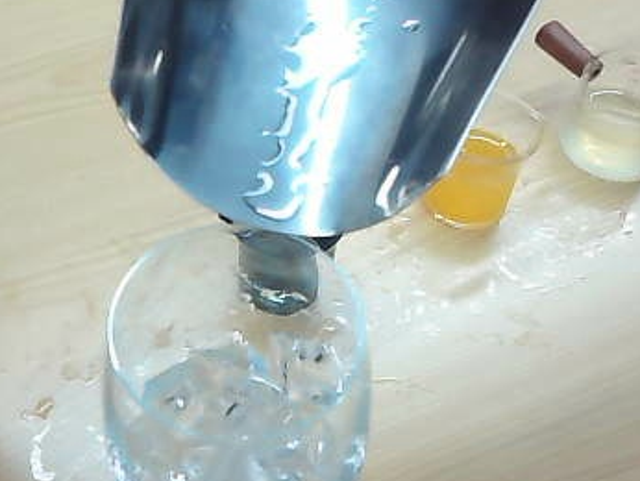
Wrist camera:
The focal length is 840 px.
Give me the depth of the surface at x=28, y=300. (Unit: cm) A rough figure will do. 44 cm
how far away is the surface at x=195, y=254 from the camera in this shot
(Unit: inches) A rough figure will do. 9 in
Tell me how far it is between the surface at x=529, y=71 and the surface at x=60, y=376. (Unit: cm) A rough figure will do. 38 cm
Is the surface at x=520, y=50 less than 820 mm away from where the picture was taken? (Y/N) Y
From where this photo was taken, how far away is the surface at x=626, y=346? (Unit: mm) 455 mm
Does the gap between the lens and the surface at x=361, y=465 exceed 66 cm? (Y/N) N
